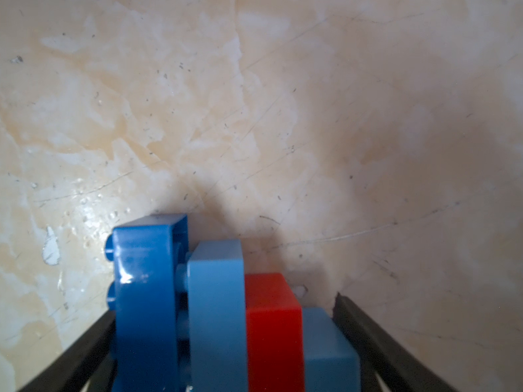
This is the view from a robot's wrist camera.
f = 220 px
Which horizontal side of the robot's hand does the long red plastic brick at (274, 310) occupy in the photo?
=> Right.
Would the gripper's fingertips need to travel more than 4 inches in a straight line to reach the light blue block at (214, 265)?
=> No.
